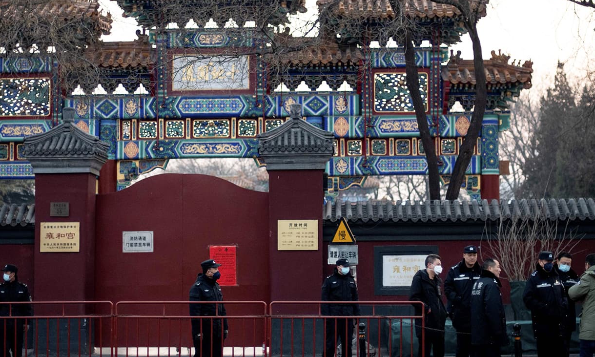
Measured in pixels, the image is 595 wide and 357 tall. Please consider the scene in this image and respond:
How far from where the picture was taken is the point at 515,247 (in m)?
16.6

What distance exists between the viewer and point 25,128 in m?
22.3

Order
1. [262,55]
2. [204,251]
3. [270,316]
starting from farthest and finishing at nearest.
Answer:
1. [262,55]
2. [204,251]
3. [270,316]

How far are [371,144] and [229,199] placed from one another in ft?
20.9

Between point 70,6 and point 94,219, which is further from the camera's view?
point 70,6

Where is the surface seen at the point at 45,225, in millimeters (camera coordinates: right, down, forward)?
(-4262, 792, 16387)

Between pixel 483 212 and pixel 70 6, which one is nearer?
pixel 483 212

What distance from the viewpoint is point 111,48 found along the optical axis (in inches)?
889

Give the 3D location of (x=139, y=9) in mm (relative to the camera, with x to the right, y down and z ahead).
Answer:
(-3679, -3941, 22490)

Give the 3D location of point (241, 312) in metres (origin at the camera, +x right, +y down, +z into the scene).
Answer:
(-0.94, 2.24, 16.41)

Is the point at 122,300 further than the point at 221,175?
No

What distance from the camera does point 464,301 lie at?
40.0 feet

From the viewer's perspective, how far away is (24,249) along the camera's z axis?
55.8ft

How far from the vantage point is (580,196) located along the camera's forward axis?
37.4 meters

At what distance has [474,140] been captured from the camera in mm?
19919

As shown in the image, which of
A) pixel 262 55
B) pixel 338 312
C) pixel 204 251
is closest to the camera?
pixel 338 312

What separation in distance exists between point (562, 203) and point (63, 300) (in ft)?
28.5

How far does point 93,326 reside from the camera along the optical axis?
16.3 metres

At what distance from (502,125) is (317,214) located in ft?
26.8

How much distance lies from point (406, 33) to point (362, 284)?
17.3ft

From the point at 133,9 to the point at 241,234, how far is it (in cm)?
823

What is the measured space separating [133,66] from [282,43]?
414cm

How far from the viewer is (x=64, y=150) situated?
16.3 metres
